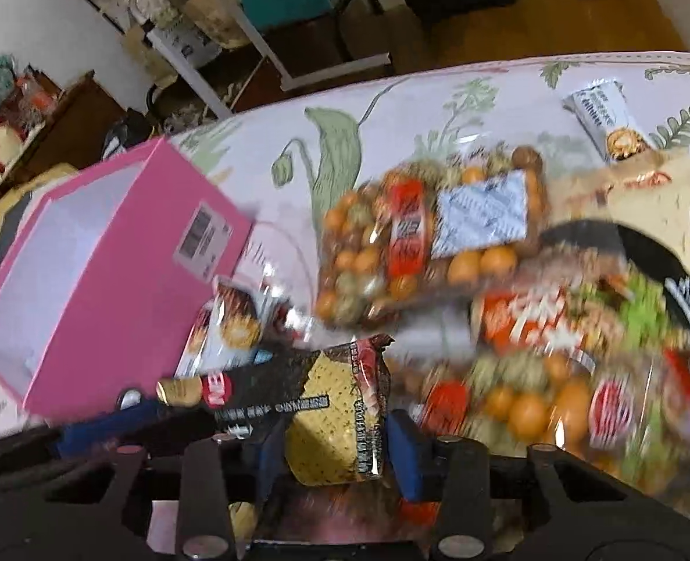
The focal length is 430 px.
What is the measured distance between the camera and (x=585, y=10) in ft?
3.268

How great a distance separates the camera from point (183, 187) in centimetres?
28.5

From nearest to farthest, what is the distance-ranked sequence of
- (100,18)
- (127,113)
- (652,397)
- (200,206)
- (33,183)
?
(652,397), (200,206), (33,183), (127,113), (100,18)

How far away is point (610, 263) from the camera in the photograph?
0.152m

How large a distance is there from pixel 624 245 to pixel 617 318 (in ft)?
0.113

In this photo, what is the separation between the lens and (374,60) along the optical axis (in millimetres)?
1176

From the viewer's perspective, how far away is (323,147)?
13.98 inches

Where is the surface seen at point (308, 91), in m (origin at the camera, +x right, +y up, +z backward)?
(-0.115, 0.623, -1.329)

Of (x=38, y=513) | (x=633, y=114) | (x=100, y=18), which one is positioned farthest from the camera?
(x=100, y=18)

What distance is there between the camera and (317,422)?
14.3 cm

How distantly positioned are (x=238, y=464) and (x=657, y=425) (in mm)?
125

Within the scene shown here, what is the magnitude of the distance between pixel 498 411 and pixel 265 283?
0.672 feet

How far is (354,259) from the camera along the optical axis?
240 mm

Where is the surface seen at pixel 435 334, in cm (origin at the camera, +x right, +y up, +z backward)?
(4.3, -2.5, -20.2)

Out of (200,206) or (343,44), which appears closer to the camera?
(200,206)

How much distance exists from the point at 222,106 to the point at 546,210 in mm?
1086

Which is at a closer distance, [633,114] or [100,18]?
[633,114]

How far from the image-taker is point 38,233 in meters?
0.422

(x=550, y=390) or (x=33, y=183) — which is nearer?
(x=550, y=390)

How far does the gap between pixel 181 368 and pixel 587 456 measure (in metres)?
0.245

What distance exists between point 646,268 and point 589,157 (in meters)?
0.117

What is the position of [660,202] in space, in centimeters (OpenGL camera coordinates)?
(13.6, 3.7, -15.0)

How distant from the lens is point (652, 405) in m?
0.107
